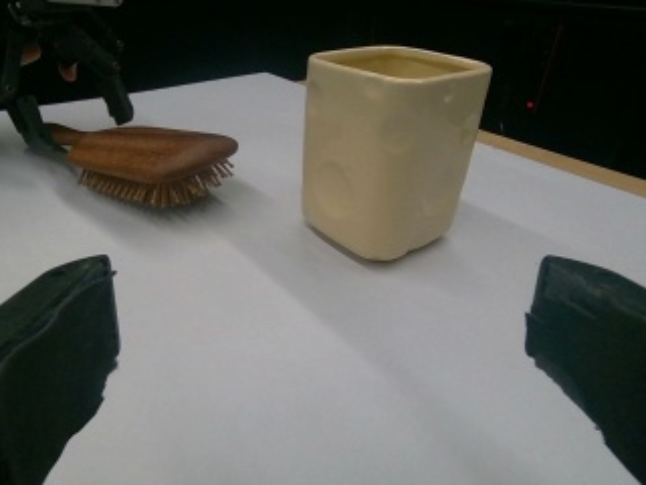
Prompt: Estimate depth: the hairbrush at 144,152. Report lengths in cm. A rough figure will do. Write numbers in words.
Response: Twenty-nine centimetres

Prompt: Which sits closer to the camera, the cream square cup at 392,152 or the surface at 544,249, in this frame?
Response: The cream square cup at 392,152

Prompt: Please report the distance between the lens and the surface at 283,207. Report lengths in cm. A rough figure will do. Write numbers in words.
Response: Thirty-three centimetres

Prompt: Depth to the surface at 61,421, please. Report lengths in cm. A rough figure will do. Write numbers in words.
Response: Seven centimetres

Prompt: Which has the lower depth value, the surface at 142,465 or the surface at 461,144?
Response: The surface at 142,465

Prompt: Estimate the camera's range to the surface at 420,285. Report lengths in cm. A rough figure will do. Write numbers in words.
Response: Twenty-six centimetres

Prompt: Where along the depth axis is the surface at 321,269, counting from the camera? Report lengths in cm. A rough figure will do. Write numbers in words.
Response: Twenty-seven centimetres

